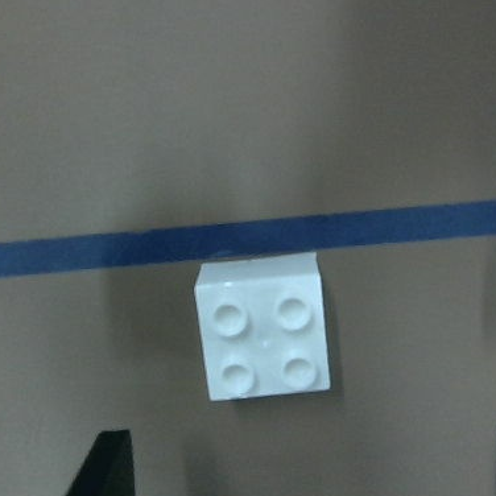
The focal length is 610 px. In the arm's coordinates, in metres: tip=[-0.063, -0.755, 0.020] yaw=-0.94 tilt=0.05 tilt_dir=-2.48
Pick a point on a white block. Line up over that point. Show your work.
White block: pixel (261, 309)
Where the gripper would land: (305, 403)
Error right in the image ≈ -0.012 m
Error up in the image ≈ 0.036 m
Image right, in the arm's axes = (cos(yaw), sin(yaw)) = (cos(-0.94), sin(-0.94)) = (0.590, -0.808)
Image up, in the arm's axes = (-sin(yaw), cos(yaw)) = (0.808, 0.590)
Move = error right × image right + error up × image up = -0.012 × (0.590, -0.808) + 0.036 × (0.808, 0.590) = (0.022, 0.031) m
Target = tip + move = (-0.063, -0.755) + (0.022, 0.031) = (-0.041, -0.724) m
Distance to move = √(0.022² + 0.031²) = 0.038 m
Lined up already (within 0.02 m)? 0.038 ≥ 0.02, so no
